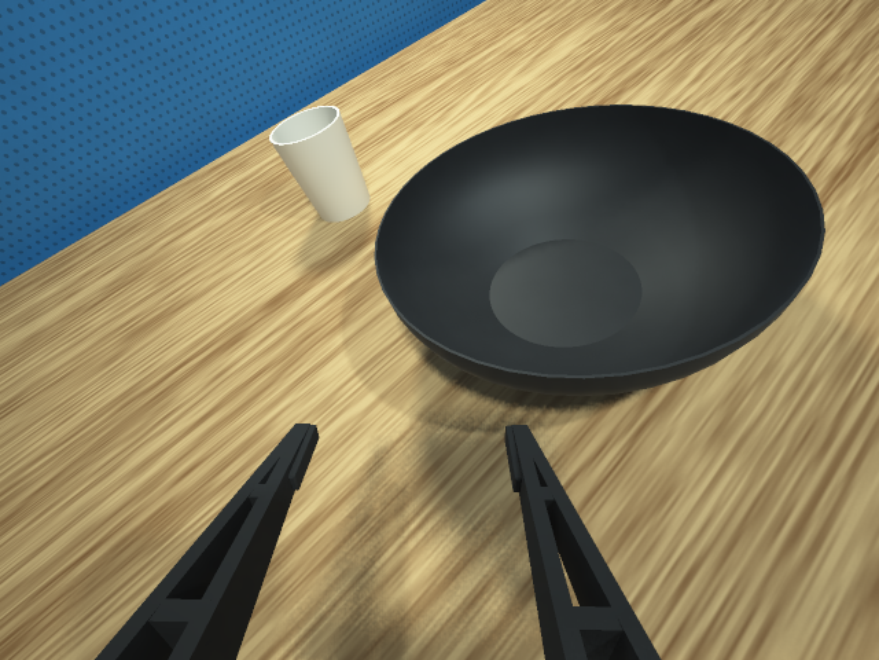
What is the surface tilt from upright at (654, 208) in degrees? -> 55 degrees
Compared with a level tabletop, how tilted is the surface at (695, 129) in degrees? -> 84 degrees
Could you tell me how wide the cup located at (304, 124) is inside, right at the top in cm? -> 5.2 cm
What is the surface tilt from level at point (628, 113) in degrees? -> 86 degrees
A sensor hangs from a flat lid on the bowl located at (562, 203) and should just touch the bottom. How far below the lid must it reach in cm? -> 5.6 cm
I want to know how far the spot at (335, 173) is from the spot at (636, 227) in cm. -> 21.5 cm
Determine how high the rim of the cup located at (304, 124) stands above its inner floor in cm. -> 6.2 cm
